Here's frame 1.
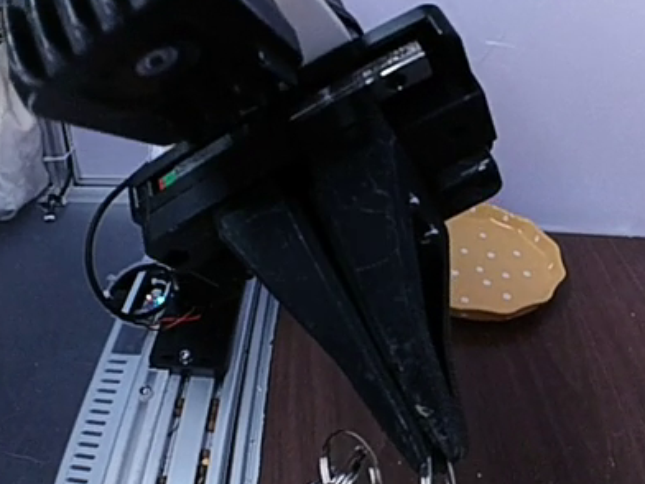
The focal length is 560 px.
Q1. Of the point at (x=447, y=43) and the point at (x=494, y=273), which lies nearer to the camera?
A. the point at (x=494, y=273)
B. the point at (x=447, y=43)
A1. B

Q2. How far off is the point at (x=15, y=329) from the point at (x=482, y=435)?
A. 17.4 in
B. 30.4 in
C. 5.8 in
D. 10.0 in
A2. A

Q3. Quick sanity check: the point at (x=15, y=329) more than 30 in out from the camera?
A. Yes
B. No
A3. B

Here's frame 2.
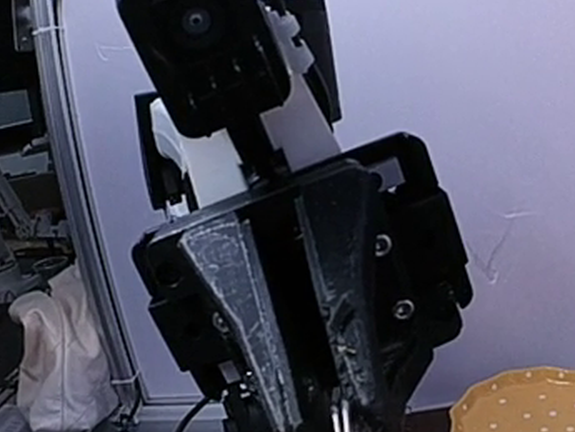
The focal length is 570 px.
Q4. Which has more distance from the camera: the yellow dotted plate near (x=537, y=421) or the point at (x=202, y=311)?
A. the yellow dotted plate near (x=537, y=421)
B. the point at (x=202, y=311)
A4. A

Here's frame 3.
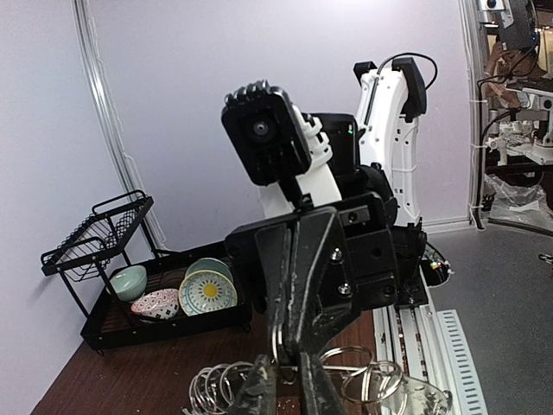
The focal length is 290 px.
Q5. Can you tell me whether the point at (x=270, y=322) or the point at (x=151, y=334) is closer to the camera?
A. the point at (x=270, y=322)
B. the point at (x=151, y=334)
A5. A

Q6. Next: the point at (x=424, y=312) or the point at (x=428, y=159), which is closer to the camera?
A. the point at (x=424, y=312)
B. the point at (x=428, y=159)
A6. A

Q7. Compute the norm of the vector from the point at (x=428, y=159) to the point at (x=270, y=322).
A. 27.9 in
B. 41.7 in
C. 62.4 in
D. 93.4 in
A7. A

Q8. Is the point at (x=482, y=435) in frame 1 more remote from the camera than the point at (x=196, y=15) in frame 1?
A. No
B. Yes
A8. B

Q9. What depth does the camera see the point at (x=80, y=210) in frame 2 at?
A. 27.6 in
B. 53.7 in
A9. A

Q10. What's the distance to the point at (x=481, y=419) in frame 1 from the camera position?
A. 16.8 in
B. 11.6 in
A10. A

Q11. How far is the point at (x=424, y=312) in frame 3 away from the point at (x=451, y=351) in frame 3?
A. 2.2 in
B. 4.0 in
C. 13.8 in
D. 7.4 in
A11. B

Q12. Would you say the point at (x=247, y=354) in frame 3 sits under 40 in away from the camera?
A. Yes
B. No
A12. A

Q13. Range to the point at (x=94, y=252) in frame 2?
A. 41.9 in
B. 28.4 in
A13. B

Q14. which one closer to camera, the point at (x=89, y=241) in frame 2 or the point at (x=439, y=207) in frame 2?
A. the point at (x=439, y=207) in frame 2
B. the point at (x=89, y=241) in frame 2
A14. A

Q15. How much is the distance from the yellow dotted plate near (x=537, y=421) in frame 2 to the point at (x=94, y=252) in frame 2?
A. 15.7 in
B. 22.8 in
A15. B

